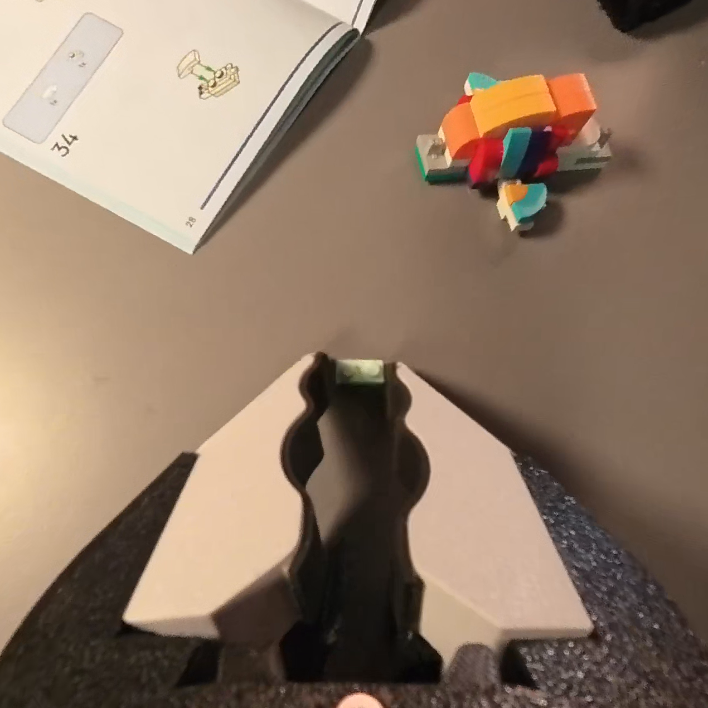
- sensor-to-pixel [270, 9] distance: 200mm
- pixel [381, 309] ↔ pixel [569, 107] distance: 97mm
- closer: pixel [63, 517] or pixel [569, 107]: Pixel [63, 517]
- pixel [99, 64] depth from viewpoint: 187mm
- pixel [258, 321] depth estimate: 159mm
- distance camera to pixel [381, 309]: 166mm
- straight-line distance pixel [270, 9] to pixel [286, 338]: 137mm
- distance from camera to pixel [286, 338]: 158mm
